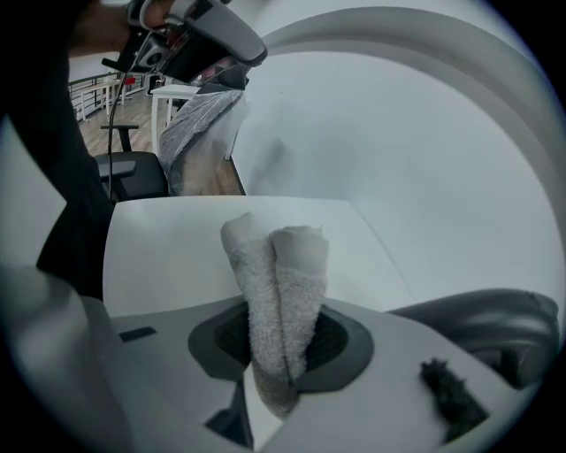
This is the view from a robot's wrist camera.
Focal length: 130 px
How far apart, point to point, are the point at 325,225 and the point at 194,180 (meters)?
About 0.665 meters.
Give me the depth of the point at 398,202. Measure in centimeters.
I'd estimate 33.3 centimeters.
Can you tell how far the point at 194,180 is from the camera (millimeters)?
588 millimeters, roughly.
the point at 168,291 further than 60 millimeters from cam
Yes
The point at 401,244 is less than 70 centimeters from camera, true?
Yes
